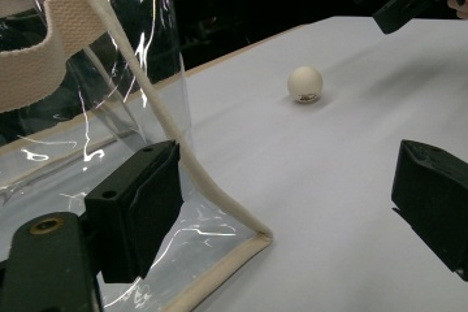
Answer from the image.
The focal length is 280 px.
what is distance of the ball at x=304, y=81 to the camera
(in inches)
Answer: 12.2 in
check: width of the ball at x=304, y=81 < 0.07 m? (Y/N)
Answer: Y
